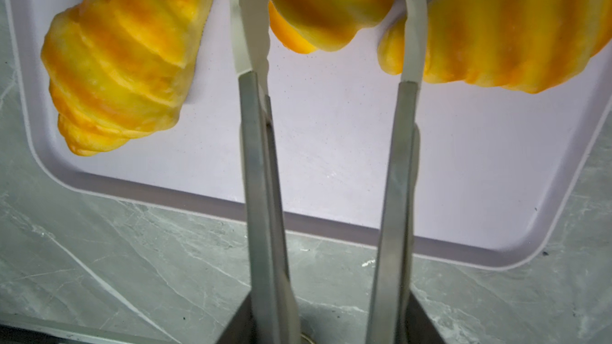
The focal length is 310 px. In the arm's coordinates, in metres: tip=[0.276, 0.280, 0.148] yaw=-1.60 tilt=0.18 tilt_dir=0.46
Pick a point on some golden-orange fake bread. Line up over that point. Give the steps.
Golden-orange fake bread: pixel (543, 0)
Spot straight below the gripper: (340, 144)
Gap right in the picture ≈ 0.094 m
Gap up in the picture ≈ 0.087 m
Picture right, in the arm's axes = (cos(yaw), sin(yaw)) = (cos(-1.60), sin(-1.60)) = (-0.029, -1.000)
Picture up, in the arm's axes = (-sin(yaw), cos(yaw)) = (1.000, -0.029)
Move = gap right × picture right + gap up × picture up = 0.094 × (-0.029, -1.000) + 0.087 × (1.000, -0.029) = (0.084, -0.097) m
New position = tip + move = (0.276, 0.280) + (0.084, -0.097) = (0.360, 0.183) m
Distance to move = √(0.084² + (-0.097)²) = 0.128 m
Already lined up (within 0.02 m)? 0.128 ≥ 0.02, so no
